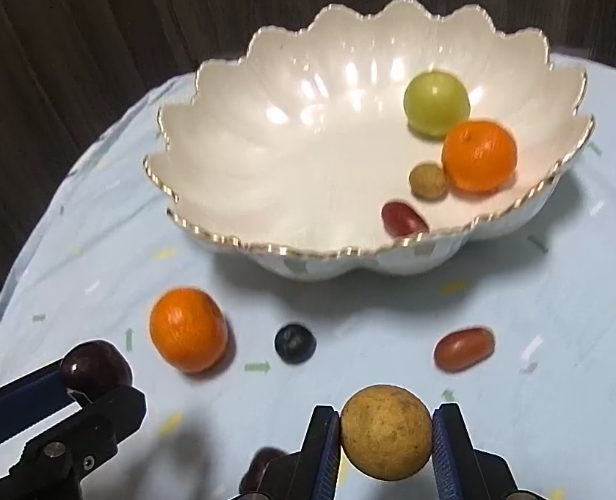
**Camera-to-pixel (443, 44) range? Use a full sentence.**
Measured from the camera, pixel (443, 44) is 33.8 centimeters away.

**How far off is pixel (267, 37) from whoever took this picture? Use a full sentence.**
The distance between the lens and pixel (267, 37) is 36.4 centimeters.

**What's the depth to pixel (481, 405)? Use a full sentence.**
Relative to the camera, pixel (481, 405) sits at a depth of 18.8 centimeters.

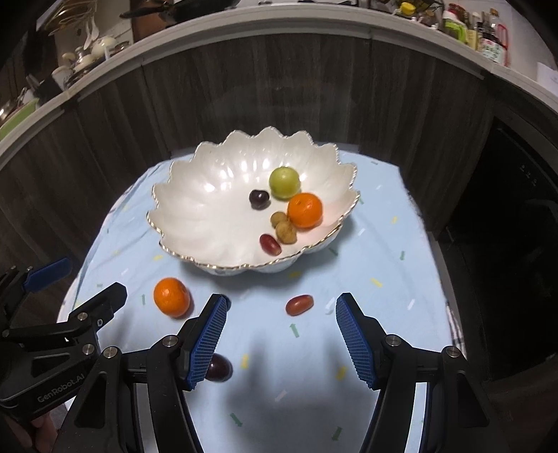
**Camera-to-pixel (103, 285) range? Use a full sentence.**
Measured from the camera, pixel (103, 285) is 24.6 centimeters away.

**How far off is pixel (286, 261) from whoever took this picture? Use a full sentence.**
The distance between the lens and pixel (286, 261) is 19.5 centimeters.

**What's the depth to pixel (354, 221)? Use a full sentence.**
Relative to the camera, pixel (354, 221) sits at a depth of 30.1 centimeters.

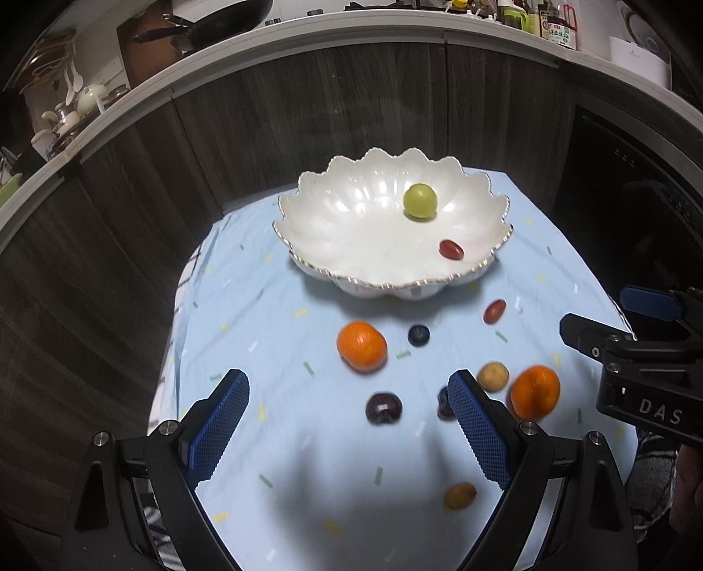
**Camera-to-pixel (504, 359) range? Use a full sentence.**
Measured from the camera, pixel (504, 359) is 22.2 centimeters away.

**How far off is pixel (343, 278) from whoever took this picture? Use a full sentence.**
The distance between the lens and pixel (343, 278) is 22.3 centimeters.

**What's the depth to pixel (344, 458)? Use a full sentence.**
Relative to the camera, pixel (344, 458) sits at a depth of 19.2 centimeters.

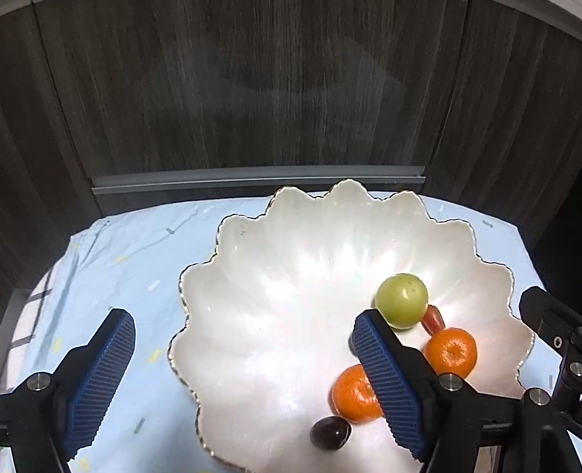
**Camera-to-pixel (428, 201) range? Use a full sentence.**
Measured from the camera, pixel (428, 201) is 41.6 centimeters away.

**How far off is pixel (278, 390) from whoever took this picture? Use a full sentence.**
The distance between the lens and pixel (278, 390) is 25.0 centimeters.

**What's the depth to pixel (488, 378)? Use a full sentence.**
Relative to the camera, pixel (488, 378) sits at a depth of 23.3 centimeters.

